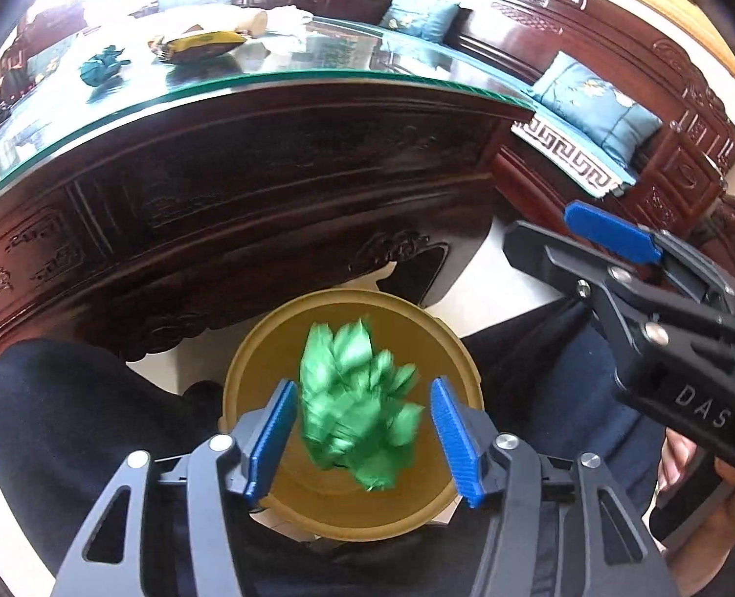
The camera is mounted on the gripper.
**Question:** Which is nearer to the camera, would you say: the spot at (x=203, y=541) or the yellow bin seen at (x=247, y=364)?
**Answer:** The spot at (x=203, y=541)

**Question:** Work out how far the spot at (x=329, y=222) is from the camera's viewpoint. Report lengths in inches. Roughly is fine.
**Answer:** Roughly 12 inches

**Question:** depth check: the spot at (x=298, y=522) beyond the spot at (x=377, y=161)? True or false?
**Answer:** False

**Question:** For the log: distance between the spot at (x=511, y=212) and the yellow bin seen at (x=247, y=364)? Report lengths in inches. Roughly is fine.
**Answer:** Roughly 32 inches

